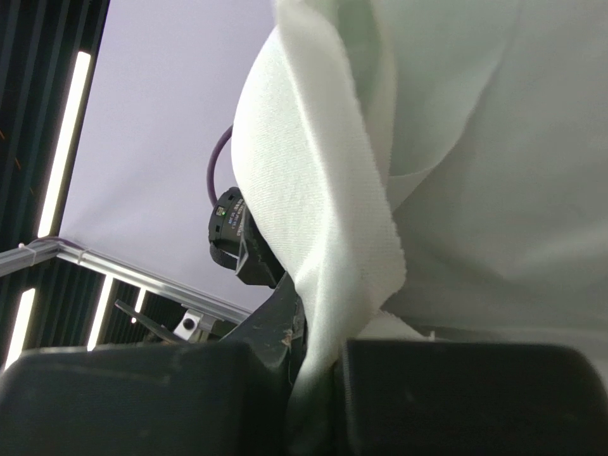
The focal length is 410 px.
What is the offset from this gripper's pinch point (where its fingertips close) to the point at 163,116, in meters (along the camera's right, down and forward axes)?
(-0.295, -0.248, 0.701)

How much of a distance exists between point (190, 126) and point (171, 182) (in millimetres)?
127

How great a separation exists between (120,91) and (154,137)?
115mm

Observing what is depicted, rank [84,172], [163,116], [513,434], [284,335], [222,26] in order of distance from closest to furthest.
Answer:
[513,434]
[284,335]
[222,26]
[163,116]
[84,172]

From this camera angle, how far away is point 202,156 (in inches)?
33.69

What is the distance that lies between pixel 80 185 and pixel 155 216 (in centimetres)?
18.4

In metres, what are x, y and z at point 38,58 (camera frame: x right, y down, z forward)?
(-1.360, -0.872, 2.125)

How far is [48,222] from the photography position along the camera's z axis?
95.78 inches

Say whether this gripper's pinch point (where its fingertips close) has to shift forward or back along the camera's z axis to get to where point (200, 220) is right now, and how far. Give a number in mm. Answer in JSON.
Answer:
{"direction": "forward", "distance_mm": 736}

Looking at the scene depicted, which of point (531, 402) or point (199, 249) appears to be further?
point (199, 249)

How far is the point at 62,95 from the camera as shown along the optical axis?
2.312 m

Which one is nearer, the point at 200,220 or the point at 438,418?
the point at 438,418

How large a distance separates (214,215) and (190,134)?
0.561 metres

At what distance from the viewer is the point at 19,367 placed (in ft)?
0.114

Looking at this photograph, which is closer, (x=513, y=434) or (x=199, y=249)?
(x=513, y=434)

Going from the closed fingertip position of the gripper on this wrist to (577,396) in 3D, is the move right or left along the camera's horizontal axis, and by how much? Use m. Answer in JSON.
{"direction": "right", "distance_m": 0.017}

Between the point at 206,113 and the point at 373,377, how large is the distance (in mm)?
862

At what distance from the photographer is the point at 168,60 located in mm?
823

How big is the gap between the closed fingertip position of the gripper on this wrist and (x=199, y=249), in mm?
787

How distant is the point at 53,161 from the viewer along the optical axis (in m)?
2.379

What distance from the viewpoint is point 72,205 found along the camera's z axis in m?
0.928

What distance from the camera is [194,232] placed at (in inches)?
35.19

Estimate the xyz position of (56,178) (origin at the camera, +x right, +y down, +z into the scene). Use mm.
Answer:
(-1433, -285, 2399)

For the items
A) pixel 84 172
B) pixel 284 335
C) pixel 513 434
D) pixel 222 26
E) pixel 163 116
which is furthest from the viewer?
pixel 84 172

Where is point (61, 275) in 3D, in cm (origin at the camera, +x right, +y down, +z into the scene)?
(-166.5, 32.5, 285.4)

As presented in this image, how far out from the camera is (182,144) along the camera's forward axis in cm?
85.7

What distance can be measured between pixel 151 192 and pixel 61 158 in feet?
6.073
